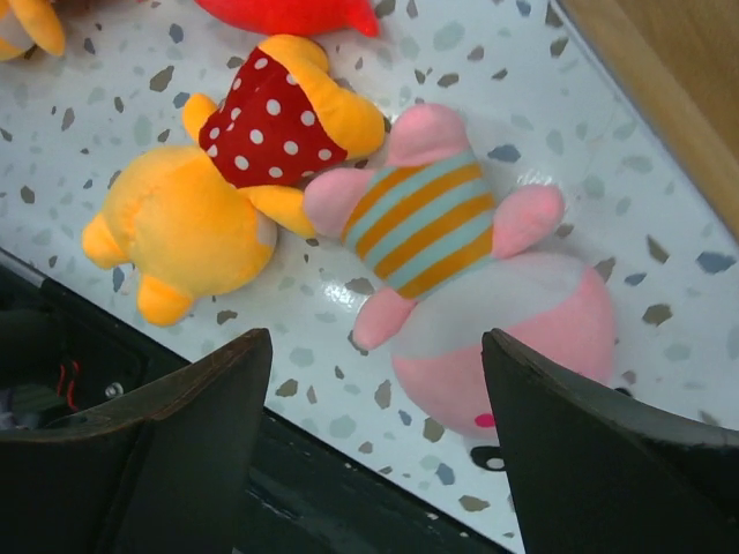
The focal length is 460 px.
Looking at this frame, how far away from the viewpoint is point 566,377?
3.88 inches

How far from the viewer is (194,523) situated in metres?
0.09

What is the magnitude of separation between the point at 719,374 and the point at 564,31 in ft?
0.73

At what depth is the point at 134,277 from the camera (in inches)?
14.68

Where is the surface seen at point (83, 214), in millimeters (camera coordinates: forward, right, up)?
(385, -252, 60)

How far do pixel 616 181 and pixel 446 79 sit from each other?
0.12m

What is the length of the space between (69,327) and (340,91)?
0.30m

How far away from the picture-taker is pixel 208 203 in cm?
26.6

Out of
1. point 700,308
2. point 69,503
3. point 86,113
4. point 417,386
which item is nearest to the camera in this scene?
point 69,503

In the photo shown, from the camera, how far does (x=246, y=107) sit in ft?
0.84

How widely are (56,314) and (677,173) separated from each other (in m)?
0.47

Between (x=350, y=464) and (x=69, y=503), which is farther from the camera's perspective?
(x=350, y=464)

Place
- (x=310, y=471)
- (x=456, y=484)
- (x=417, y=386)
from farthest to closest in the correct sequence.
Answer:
(x=310, y=471) > (x=456, y=484) > (x=417, y=386)

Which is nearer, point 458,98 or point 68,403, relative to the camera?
point 458,98

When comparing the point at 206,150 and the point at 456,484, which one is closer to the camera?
the point at 206,150

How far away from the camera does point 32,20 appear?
336 mm

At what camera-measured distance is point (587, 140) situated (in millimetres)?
272

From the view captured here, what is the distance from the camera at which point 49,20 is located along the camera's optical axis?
0.34 m

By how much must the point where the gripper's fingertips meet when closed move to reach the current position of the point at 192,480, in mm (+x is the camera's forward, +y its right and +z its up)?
(-60, -35, -21)

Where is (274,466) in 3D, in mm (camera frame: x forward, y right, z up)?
(342, -79, -139)

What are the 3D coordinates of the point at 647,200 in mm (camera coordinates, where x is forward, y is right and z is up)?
(265, 158, 49)

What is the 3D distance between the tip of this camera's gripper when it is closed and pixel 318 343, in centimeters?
18.7

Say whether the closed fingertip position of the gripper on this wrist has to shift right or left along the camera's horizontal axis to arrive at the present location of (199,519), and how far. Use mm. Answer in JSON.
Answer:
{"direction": "left", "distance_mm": 36}

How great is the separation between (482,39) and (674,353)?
0.23 meters

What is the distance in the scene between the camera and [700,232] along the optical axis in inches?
10.18

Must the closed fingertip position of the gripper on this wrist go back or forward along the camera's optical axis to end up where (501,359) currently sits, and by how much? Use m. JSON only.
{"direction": "back", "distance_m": 0.020}

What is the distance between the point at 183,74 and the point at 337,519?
357 mm
